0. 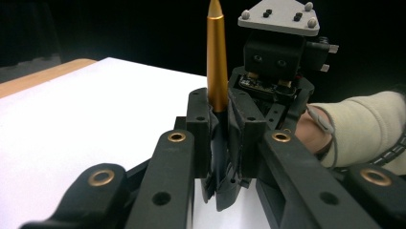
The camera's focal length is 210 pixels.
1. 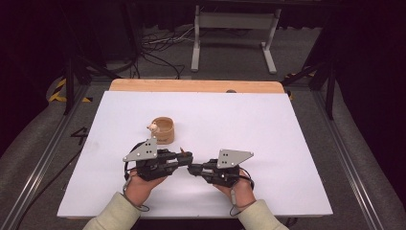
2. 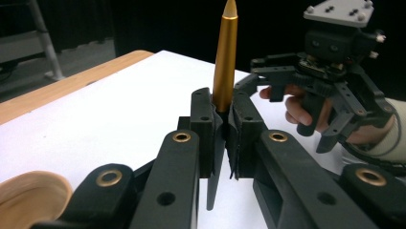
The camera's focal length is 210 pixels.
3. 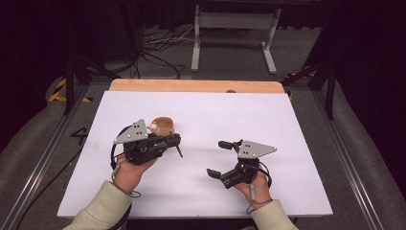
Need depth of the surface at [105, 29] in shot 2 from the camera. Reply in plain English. The distance from the camera to the surface at [105, 29] in shot 2 is 2.399 m.
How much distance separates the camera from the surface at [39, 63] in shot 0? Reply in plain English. The surface at [39, 63] in shot 0 has a depth from the camera of 2.111 m.
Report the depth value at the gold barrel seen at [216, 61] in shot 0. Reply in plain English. In camera coordinates, the gold barrel seen at [216, 61] in shot 0 has a depth of 0.096 m.
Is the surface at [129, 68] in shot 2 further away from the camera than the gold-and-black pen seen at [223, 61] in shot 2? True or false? true
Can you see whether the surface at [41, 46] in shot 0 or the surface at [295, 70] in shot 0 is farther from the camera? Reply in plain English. Of the surface at [41, 46] in shot 0 and the surface at [295, 70] in shot 0, the one sitting further away is the surface at [41, 46] in shot 0.
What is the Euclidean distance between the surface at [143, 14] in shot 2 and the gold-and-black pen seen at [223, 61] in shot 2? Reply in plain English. The segment joining the surface at [143, 14] in shot 2 and the gold-and-black pen seen at [223, 61] in shot 2 has a length of 1.309 m.
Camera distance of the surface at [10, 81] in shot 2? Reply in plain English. The picture puts the surface at [10, 81] in shot 2 at a depth of 1.596 m.
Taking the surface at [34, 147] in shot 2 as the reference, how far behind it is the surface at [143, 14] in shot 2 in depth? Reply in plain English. The depth gap between the surface at [34, 147] in shot 2 and the farther surface at [143, 14] in shot 2 is 0.926 m.
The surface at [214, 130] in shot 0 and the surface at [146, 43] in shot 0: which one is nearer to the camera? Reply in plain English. Between the surface at [214, 130] in shot 0 and the surface at [146, 43] in shot 0, the one that comes first in depth is the surface at [214, 130] in shot 0.
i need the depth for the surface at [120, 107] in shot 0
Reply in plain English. The estimated depth of the surface at [120, 107] in shot 0 from the camera is 0.382 m.
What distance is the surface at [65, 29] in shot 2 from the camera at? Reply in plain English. The distance from the camera to the surface at [65, 29] in shot 2 comes out to 2.023 m.
